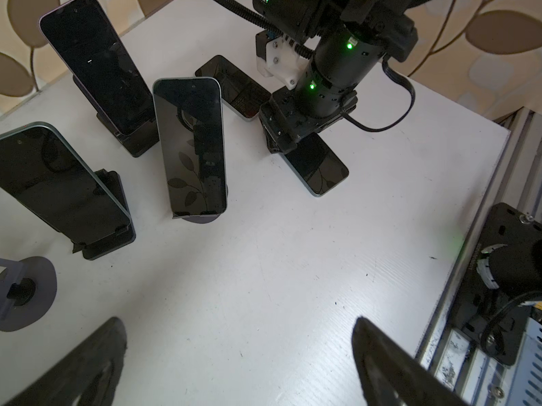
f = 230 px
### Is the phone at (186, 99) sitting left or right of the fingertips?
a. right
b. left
b

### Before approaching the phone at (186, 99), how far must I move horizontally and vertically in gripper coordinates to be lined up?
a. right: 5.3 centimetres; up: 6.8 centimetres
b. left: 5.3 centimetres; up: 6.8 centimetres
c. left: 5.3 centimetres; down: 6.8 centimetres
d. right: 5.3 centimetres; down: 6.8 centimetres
b

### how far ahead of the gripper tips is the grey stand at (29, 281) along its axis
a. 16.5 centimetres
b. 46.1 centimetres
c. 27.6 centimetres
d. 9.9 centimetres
a

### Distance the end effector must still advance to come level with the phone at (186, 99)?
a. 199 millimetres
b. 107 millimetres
a

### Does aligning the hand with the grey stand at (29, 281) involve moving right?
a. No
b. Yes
a

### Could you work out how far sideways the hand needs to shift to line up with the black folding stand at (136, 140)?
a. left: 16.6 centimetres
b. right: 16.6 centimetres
a

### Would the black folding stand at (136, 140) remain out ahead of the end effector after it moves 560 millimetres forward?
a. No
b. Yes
a

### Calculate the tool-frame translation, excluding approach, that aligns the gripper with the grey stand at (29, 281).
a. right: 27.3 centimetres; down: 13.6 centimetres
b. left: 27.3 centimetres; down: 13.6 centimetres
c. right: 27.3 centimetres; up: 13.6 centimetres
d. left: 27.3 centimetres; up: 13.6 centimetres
b

